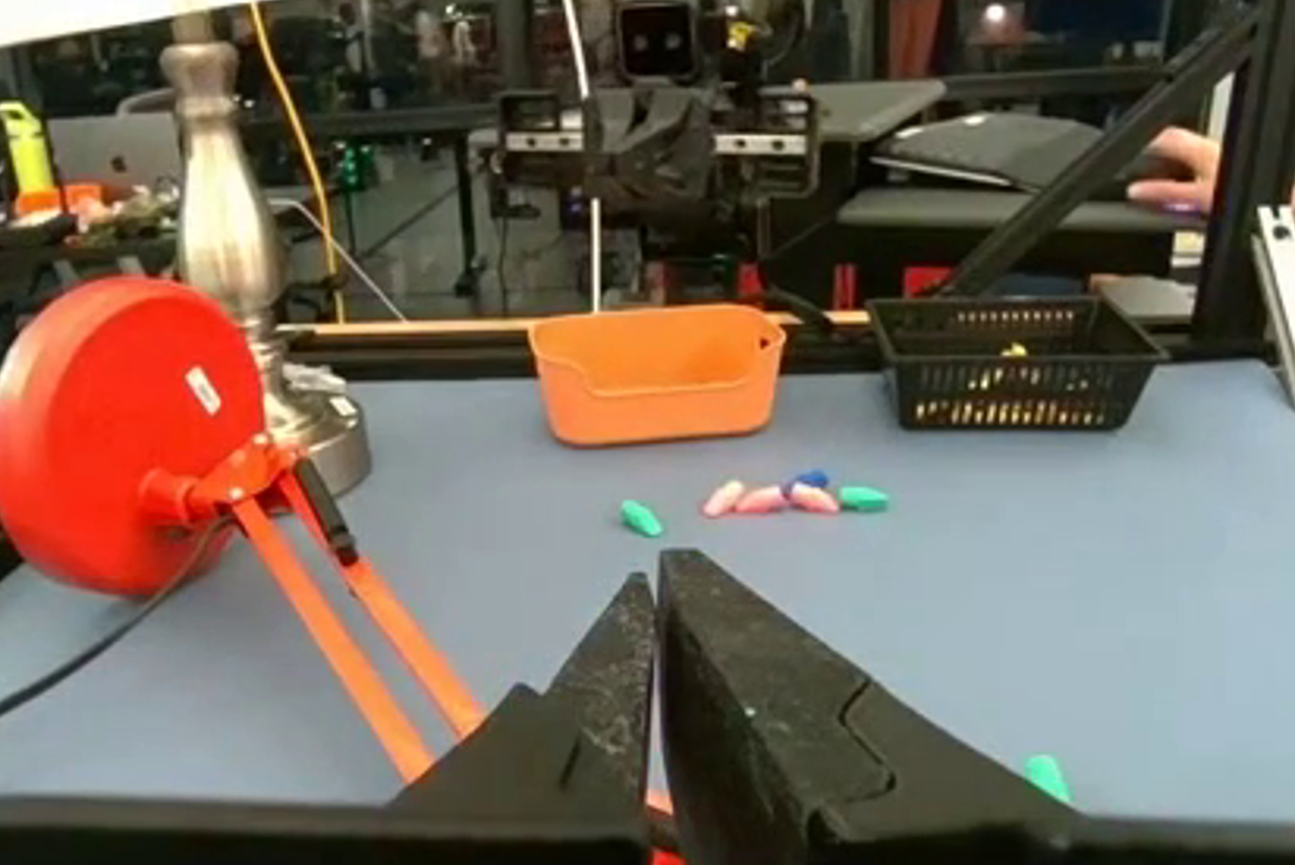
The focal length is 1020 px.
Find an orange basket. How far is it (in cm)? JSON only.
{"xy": [671, 363], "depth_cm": 70.2}
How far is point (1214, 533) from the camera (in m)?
0.485
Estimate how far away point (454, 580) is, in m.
0.485
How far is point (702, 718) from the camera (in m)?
0.081
